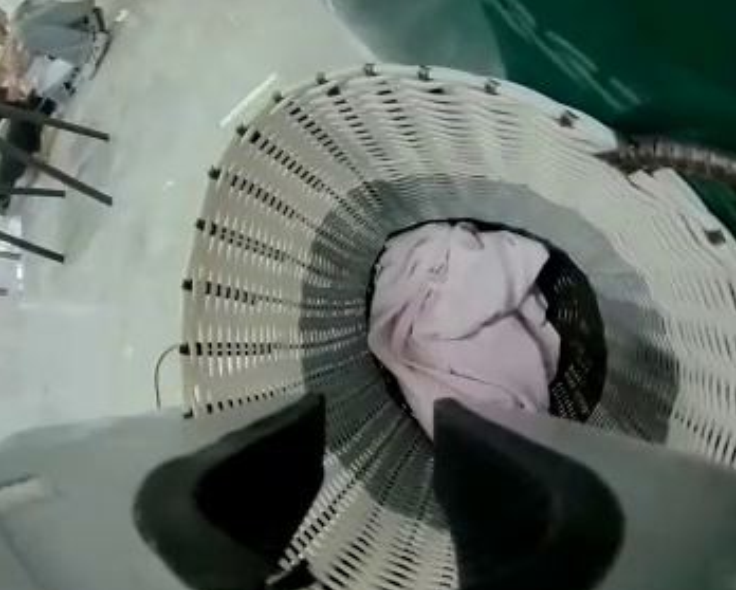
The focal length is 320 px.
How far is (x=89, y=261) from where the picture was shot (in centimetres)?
93.4

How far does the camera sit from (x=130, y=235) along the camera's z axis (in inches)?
33.65

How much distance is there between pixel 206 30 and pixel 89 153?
0.729 meters

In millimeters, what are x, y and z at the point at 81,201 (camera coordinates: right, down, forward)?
(-1158, -327, 995)

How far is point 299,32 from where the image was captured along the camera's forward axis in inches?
26.91

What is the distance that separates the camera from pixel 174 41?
33.95 inches

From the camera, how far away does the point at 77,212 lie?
100.1cm

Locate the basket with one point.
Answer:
[280, 235]

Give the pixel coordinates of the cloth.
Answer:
[462, 322]

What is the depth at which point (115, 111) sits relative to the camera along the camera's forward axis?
0.957m

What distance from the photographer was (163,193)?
0.820m

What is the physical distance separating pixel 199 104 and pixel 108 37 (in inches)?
46.32

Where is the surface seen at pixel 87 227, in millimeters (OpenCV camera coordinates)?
(-1056, -214, 958)

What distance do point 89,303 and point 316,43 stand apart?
3.641ft

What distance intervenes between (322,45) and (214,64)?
39.6 centimetres

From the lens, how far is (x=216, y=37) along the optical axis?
0.787 meters
